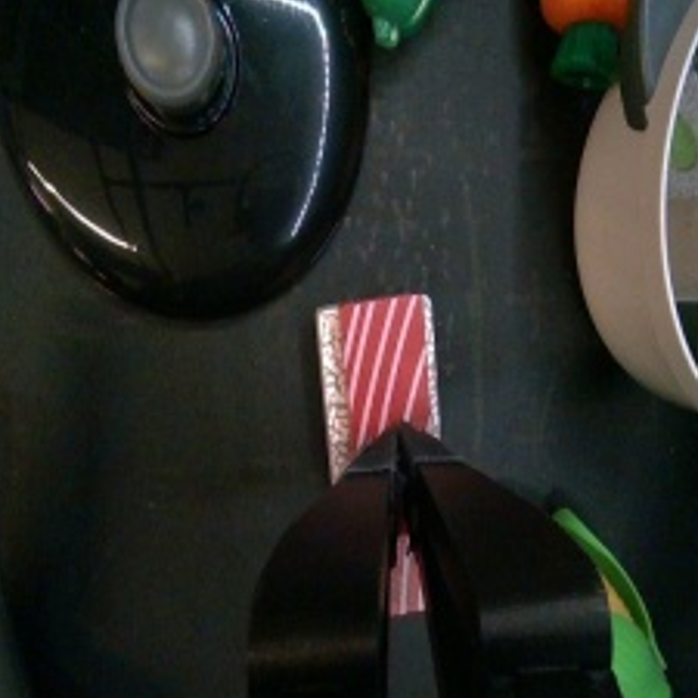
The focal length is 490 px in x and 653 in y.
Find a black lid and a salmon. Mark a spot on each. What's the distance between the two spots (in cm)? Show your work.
Black lid: at (178, 147), depth ≈ 13.7 cm
Salmon: at (386, 383), depth ≈ 14.8 cm
Gap across the image ≈ 7.7 cm
Depth gap = 14.8 - 13.7 = 1.1 cm
Total distance = sqrt(gap across the image^2 + depth gap^2) = sqrt(7.7^2 + 1.1^2) = 7.8 cm
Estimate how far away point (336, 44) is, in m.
0.141
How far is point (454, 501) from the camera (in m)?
0.097
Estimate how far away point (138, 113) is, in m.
0.134
